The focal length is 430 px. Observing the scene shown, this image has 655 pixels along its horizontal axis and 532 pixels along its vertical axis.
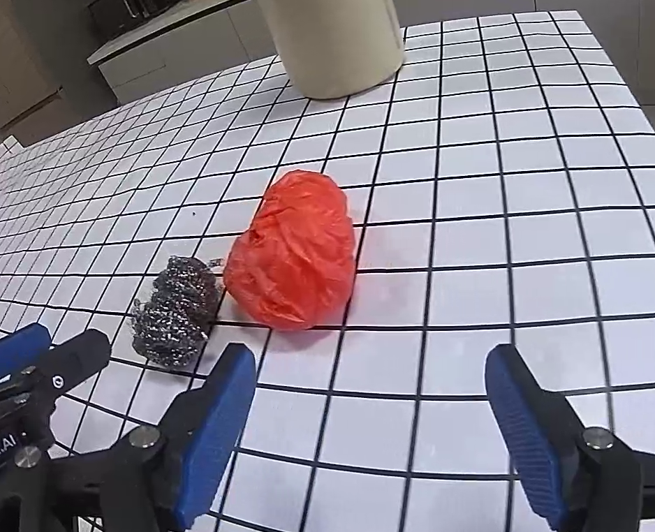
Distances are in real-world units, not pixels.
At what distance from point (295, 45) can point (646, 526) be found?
1.446ft

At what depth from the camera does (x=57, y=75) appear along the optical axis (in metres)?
1.748

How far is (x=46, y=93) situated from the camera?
5.872 feet

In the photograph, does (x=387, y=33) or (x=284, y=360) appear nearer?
(x=284, y=360)

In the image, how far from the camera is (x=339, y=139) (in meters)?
0.356

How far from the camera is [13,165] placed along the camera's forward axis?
2.569 feet

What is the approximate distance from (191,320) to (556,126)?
0.291m

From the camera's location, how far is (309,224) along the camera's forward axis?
230 millimetres

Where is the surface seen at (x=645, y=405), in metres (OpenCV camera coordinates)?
(0.141, 0.067, 0.147)

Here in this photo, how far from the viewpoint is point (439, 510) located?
15.9cm

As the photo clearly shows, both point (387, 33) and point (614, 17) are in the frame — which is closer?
point (387, 33)

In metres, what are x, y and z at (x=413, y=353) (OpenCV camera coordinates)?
(0.043, 0.045, 0.212)

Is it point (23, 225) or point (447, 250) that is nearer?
point (447, 250)

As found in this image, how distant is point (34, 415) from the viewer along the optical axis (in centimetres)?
11.3

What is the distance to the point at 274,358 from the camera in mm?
240

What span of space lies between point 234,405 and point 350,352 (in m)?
0.128

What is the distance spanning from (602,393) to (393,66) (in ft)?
1.153

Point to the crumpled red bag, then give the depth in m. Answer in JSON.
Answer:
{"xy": [295, 262], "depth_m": 0.222}
